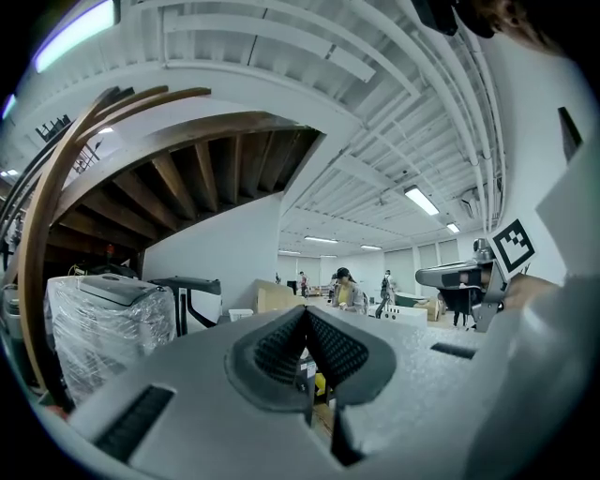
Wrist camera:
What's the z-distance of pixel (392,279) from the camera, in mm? 5159 millimeters.
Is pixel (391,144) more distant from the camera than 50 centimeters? Yes
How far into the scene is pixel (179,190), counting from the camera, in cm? Pixel (179,190) sits about 93.4 centimeters away.
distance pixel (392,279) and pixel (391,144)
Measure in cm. Best guess: 572.3 centimeters.
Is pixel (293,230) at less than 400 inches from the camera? Yes
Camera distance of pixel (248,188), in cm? About 166.8 centimeters from the camera.
